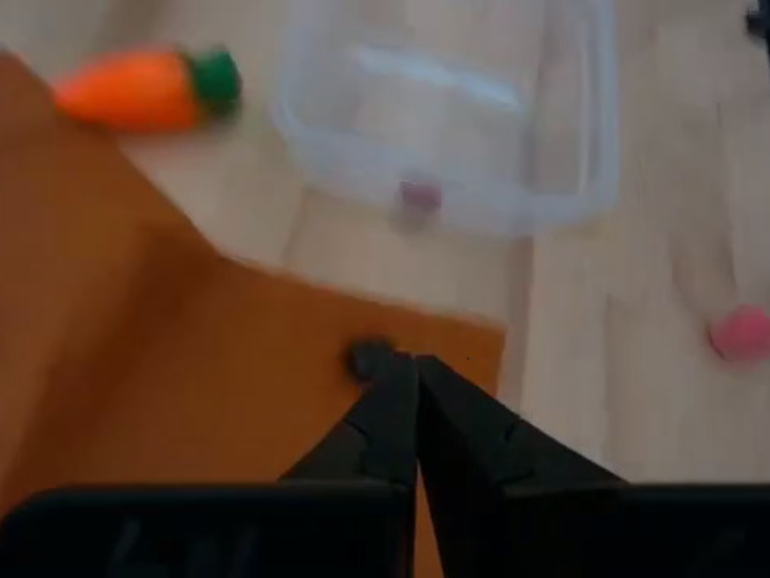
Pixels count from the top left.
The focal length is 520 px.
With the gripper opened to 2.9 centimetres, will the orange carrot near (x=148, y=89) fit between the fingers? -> No.
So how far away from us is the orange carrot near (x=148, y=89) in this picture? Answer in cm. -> About 25.8 centimetres.
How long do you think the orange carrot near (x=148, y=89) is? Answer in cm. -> About 8.8 centimetres.
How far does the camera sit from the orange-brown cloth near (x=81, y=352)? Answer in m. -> About 0.211 metres.
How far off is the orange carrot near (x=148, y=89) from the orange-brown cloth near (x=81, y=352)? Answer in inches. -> About 5.3 inches.
